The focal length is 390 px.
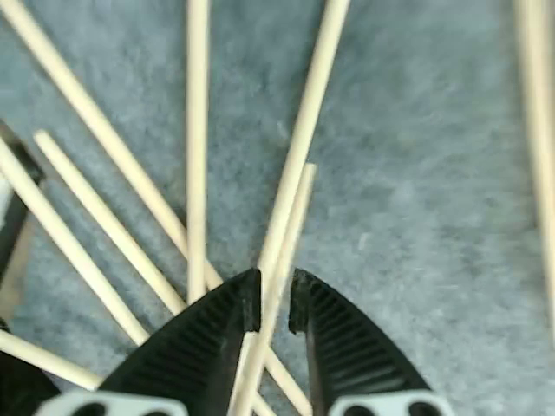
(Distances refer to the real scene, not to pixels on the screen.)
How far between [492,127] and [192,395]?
11.4 centimetres

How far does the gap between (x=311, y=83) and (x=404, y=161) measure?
0.129 ft

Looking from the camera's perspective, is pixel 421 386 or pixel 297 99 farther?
pixel 297 99

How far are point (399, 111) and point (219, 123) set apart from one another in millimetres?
57

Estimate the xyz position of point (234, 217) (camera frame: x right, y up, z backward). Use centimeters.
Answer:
(-1.8, -0.3, -13.4)

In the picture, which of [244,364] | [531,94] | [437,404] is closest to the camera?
[437,404]

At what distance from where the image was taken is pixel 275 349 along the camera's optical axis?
15.0 cm

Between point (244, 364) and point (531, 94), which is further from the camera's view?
point (244, 364)

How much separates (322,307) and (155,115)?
78 mm

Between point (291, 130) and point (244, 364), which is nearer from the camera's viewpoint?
point (291, 130)

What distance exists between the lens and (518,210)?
132 millimetres

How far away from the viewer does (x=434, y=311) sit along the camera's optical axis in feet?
0.473

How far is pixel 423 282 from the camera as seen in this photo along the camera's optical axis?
0.462 ft

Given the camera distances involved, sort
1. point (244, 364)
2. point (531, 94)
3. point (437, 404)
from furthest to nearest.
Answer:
point (244, 364), point (531, 94), point (437, 404)

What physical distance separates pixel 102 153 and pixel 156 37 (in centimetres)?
4.1

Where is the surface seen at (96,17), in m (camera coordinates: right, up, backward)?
(-0.056, 0.056, -0.115)

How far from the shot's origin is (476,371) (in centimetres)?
15.1

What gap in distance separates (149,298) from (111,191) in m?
0.042

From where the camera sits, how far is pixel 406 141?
0.126 meters

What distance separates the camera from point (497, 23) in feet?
0.376

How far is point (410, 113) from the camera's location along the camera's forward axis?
123 millimetres

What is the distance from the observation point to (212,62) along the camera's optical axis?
0.390 ft

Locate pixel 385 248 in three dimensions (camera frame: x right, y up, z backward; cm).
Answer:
(3.4, -1.4, -13.7)
